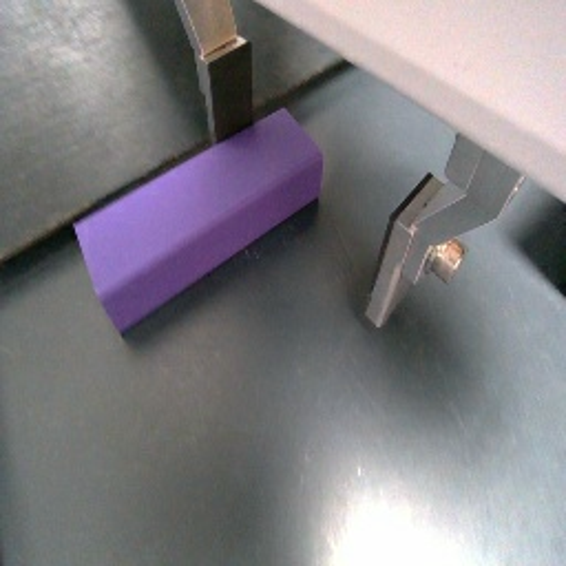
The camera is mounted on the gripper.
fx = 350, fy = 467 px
**What is the depth value of the spot at (49, 359)? Don't use digits.**
Thirteen centimetres.

**Distance from camera to the spot at (509, 480): does it exceed 8.7 centimetres?**
Yes.

**how far between the spot at (361, 166) and the spot at (469, 91)
Don't use digits.**
Twelve centimetres.

**What distance separates the spot at (233, 414) from the camera? Don't use digits.**
Twelve centimetres.

**Compute the norm of the vector from the spot at (509, 480) to the spot at (34, 438). Don't use digits.**
Sixteen centimetres.

**Which is closer: the spot at (361, 166), the spot at (469, 91)?**
The spot at (469, 91).

**please estimate depth for the spot at (111, 507)
Don't use digits.**
Eleven centimetres.

